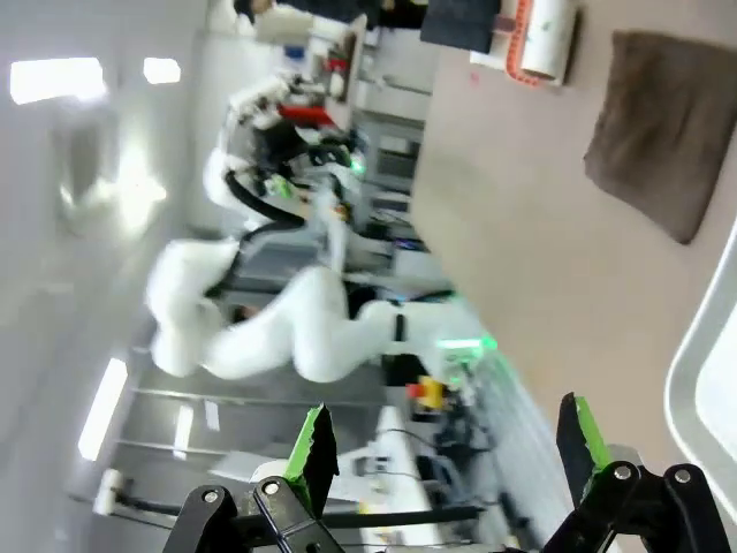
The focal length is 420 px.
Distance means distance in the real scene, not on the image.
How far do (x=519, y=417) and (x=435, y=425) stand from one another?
0.369m

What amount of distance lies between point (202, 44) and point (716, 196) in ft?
18.309

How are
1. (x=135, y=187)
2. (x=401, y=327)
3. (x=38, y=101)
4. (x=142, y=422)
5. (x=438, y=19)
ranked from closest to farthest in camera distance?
(x=438, y=19) → (x=401, y=327) → (x=38, y=101) → (x=142, y=422) → (x=135, y=187)

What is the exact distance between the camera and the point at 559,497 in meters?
0.559

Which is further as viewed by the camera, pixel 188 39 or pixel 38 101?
pixel 188 39

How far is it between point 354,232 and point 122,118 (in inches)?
96.08

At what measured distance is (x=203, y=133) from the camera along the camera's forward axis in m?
4.909

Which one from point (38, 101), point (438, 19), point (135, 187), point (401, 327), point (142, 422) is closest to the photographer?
point (438, 19)

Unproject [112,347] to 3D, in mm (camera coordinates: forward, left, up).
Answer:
(3122, 2130, -496)

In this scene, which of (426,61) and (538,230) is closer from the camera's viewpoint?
(538,230)

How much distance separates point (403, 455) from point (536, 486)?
46.9 cm

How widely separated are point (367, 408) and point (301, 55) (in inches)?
166.83

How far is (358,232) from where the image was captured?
2327mm

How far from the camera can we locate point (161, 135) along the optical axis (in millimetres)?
4111

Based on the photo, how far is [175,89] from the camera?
428.0 centimetres

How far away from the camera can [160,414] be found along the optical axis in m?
2.802

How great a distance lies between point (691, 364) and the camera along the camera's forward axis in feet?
0.770

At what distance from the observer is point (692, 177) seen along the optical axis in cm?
24.3

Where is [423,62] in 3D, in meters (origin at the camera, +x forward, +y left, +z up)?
(3.053, -0.492, 1.835)

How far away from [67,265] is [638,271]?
309.2 centimetres

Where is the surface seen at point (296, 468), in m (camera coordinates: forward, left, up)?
(0.101, 0.017, -0.046)

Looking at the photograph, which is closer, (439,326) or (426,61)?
(439,326)

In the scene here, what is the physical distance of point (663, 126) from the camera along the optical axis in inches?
10.47
